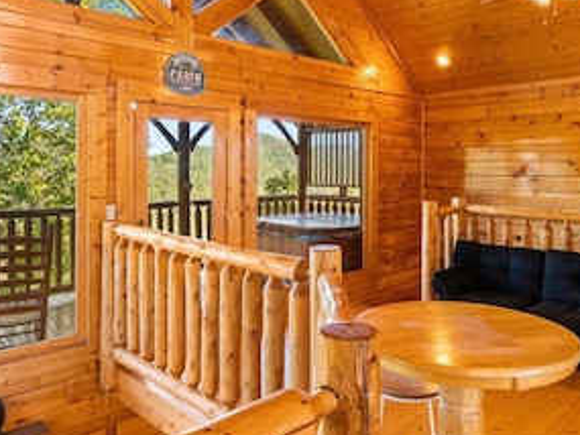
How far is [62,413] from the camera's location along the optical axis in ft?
12.1

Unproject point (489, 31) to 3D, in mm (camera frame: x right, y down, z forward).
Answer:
(2040, -1918, 5271)

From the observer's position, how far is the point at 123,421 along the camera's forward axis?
3944 millimetres

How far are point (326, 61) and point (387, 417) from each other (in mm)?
3406

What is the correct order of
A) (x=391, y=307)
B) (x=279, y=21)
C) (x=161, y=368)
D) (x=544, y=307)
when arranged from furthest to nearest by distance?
(x=279, y=21) > (x=544, y=307) > (x=161, y=368) > (x=391, y=307)

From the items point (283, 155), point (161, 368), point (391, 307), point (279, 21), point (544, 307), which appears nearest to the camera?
point (391, 307)

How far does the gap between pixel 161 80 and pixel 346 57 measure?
2276mm

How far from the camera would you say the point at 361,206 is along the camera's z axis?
6.00 m

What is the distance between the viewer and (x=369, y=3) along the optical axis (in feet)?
18.6

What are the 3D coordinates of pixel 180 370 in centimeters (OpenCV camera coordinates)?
(-61, 83, 308)

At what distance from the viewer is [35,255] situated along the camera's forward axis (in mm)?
3823

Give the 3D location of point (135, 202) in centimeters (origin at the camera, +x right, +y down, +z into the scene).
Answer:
(-112, -13, 393)

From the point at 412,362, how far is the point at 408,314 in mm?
590

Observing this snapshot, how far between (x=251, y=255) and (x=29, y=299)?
2.20 meters

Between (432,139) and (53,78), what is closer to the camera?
(53,78)

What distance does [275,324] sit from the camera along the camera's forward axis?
2352 mm

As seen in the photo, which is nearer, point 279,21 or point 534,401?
point 534,401

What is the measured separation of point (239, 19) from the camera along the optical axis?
458 centimetres

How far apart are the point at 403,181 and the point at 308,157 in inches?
48.6

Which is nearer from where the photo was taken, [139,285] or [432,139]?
[139,285]

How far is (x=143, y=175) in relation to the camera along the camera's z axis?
3963 millimetres

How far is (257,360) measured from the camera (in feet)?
8.37

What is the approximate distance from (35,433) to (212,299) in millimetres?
1685
